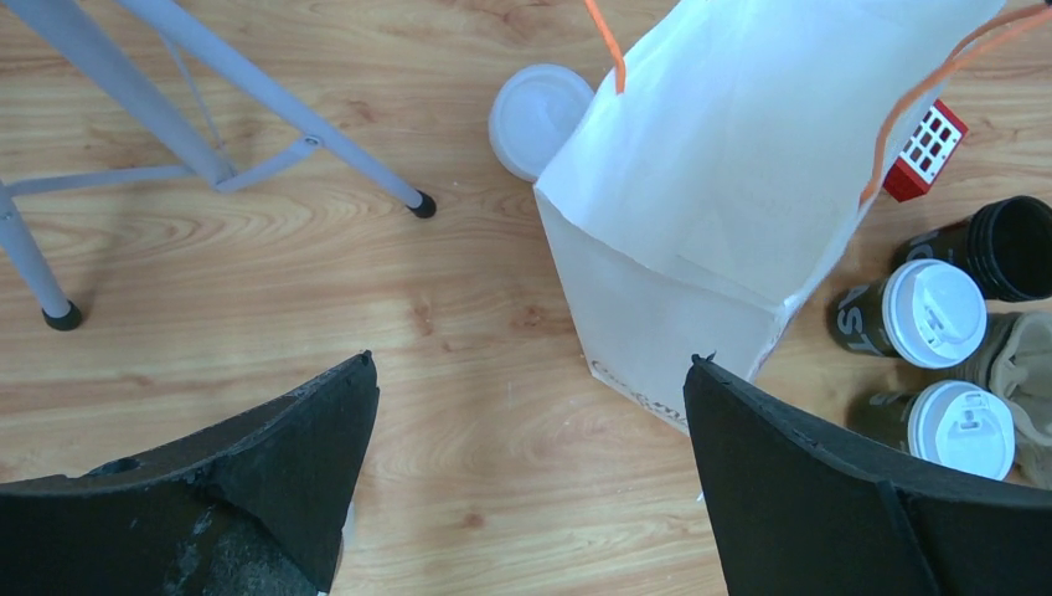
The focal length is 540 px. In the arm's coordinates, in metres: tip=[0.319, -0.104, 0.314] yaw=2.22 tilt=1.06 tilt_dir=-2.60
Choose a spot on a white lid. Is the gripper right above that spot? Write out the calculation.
White lid: pixel (546, 96)
Where the gripper would land: (459, 382)
Error right in the picture ~ 0.060 m
Error up in the picture ~ 0.232 m
Picture right, in the arm's axes = (cos(yaw), sin(yaw)) = (cos(2.22), sin(2.22)) = (-0.605, 0.797)
Picture up, in the arm's axes = (-sin(yaw), cos(yaw)) = (-0.797, -0.605)
Move = error right * picture right + error up * picture up = 0.060 * (-0.605, 0.797) + 0.232 * (-0.797, -0.605) = (-0.221, -0.093) m
New position = tip + move = (0.319, -0.104) + (-0.221, -0.093) = (0.098, -0.197) m
Distance to move = sqrt((-0.221)**2 + (-0.093)**2) = 0.240 m
Lined up (within 0.02 m)? 0.240 >= 0.02, so no
